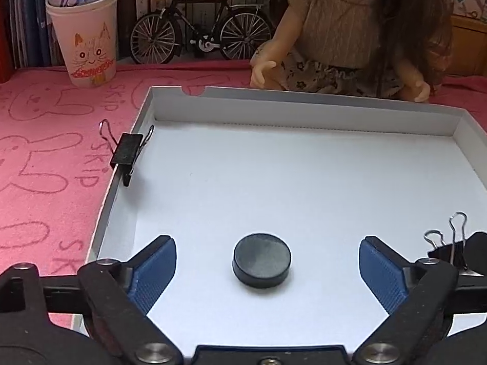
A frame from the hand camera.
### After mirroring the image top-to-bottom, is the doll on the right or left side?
right

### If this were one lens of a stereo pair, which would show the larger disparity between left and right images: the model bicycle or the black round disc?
the black round disc

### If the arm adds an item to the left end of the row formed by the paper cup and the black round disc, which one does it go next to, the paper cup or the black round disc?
the paper cup

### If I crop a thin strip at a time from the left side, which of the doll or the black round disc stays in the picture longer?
the doll

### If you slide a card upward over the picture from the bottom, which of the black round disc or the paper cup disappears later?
the paper cup

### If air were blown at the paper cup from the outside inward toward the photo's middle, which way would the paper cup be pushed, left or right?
right

